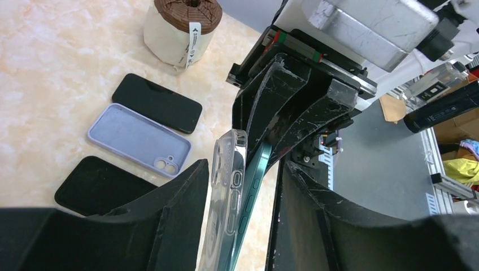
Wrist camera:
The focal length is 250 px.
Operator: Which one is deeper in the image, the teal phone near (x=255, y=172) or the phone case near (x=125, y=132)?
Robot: phone case
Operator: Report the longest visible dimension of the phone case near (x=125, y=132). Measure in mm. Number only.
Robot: 152
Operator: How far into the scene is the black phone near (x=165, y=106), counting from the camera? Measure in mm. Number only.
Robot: 438
